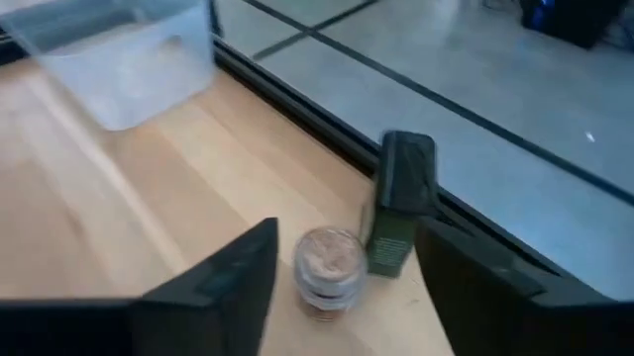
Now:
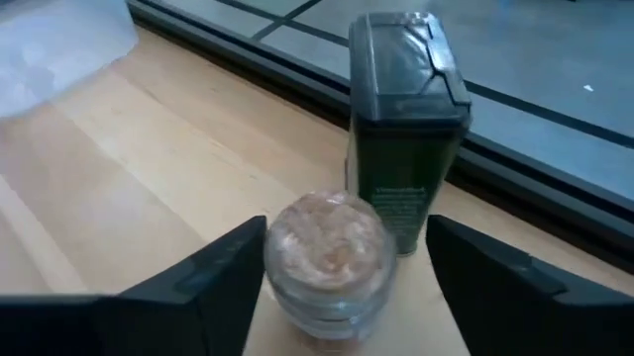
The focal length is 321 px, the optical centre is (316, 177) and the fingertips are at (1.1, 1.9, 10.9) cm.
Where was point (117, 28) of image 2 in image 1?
[200, 70]
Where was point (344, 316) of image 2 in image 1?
[336, 295]
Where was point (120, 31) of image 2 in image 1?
[202, 72]
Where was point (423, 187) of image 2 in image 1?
[406, 241]
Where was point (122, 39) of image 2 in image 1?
[202, 77]
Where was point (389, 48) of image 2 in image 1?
[403, 161]
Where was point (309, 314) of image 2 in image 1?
[313, 292]
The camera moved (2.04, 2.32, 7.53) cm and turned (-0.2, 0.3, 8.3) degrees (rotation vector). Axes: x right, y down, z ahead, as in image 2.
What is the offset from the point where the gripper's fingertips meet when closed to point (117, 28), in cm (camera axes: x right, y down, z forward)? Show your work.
Match in image 1: (200, 70)
Lens distortion: small
With the camera's turn undone = (200, 70) rotated by (0.2, -0.3, -8.3) degrees = (184, 87)
Parallax in x = 184 - 117 = 67 px
Pixels from centre = 184 - 316 = -132 px
Depth = (focal length * move right - pixels from centre * move ahead) / parallax = (321 * 2.04 - (-132) * 7.53) / 67 = (654.84 - (-993.96)) / 67 = 1648.8 / 67 = 24.6 cm
Right of the camera ~ -15.4 cm
Down from the camera ~ -11.6 cm
Offset = (right, down, depth) - fingertips = (-15.4, -11.6, 24.6) - (1.1, 1.9, 10.9) = (-16.5, -13.5, 13.7) cm
If I closed now, would that point be between the fingertips? no
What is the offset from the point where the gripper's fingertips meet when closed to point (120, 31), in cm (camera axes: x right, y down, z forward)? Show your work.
Match in image 1: (202, 72)
Lens distortion: small
With the camera's turn undone = (202, 72) rotated by (0.2, -0.3, -8.3) degrees = (186, 88)
Parallax in x = 186 - 120 = 66 px
Pixels from centre = 186 - 316 = -130 px
Depth = (focal length * move right - pixels from centre * move ahead) / parallax = (321 * 2.04 - (-130) * 7.53) / 66 = (654.84 - (-978.9)) / 66 = 1633.74 / 66 = 24.8 cm
Right of the camera ~ -15.4 cm
Down from the camera ~ -11.4 cm
Offset = (right, down, depth) - fingertips = (-15.4, -11.4, 24.8) - (1.1, 1.9, 10.9) = (-16.5, -13.3, 13.9) cm
If I closed now, would that point be between the fingertips? no
